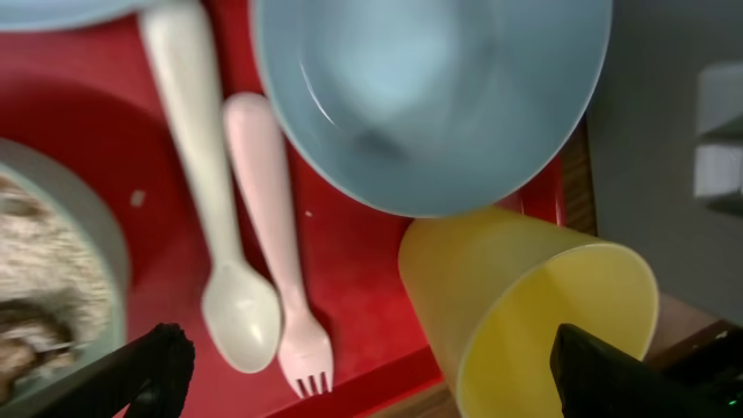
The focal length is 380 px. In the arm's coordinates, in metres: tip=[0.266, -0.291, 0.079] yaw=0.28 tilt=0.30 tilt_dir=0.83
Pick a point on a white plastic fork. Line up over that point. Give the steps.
White plastic fork: pixel (253, 132)
Spot straight below the gripper: (323, 228)
Offset right in the picture: about -0.028 m
Offset up in the picture: about 0.044 m
Picture right, in the arm's axes = (cos(yaw), sin(yaw)) = (cos(0.28), sin(0.28)) = (0.961, 0.276)
Picture up, in the arm's axes = (-sin(yaw), cos(yaw)) = (-0.276, 0.961)
Move = offset right * picture right + offset up * picture up = -0.028 * (0.961, 0.276) + 0.044 * (-0.276, 0.961) = (-0.039, 0.035) m
New position = tip + move = (0.266, -0.291) + (-0.039, 0.035) = (0.227, -0.256) m
Length of the move = sqrt((-0.039)^2 + 0.035^2) = 0.052 m
Lined up already (within 0.02 m)? 0.052 >= 0.02, so no
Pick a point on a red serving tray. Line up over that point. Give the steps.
Red serving tray: pixel (81, 110)
Spot straight below the gripper: (323, 228)
Offset right in the picture: about -0.087 m
Offset up in the picture: about 0.053 m
Picture right, in the arm's axes = (cos(yaw), sin(yaw)) = (cos(0.28), sin(0.28)) = (0.961, 0.276)
Picture up, in the arm's axes = (-sin(yaw), cos(yaw)) = (-0.276, 0.961)
Move = offset right * picture right + offset up * picture up = -0.087 * (0.961, 0.276) + 0.053 * (-0.276, 0.961) = (-0.098, 0.027) m
New position = tip + move = (0.266, -0.291) + (-0.098, 0.027) = (0.168, -0.264) m
Length of the move = sqrt((-0.098)^2 + 0.027^2) = 0.102 m
Lined up already (within 0.02 m)? 0.102 >= 0.02, so no
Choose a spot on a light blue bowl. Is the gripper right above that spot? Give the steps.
Light blue bowl: pixel (430, 91)
Spot straight below the gripper: (323, 228)
Offset right in the picture: about 0.048 m
Offset up in the picture: about 0.061 m
Picture right, in the arm's axes = (cos(yaw), sin(yaw)) = (cos(0.28), sin(0.28)) = (0.961, 0.276)
Picture up, in the arm's axes = (-sin(yaw), cos(yaw)) = (-0.276, 0.961)
Move = offset right * picture right + offset up * picture up = 0.048 * (0.961, 0.276) + 0.061 * (-0.276, 0.961) = (0.029, 0.072) m
New position = tip + move = (0.266, -0.291) + (0.029, 0.072) = (0.295, -0.219) m
Length of the move = sqrt(0.029^2 + 0.072^2) = 0.078 m
Lined up (within 0.02 m)? 0.078 >= 0.02, so no
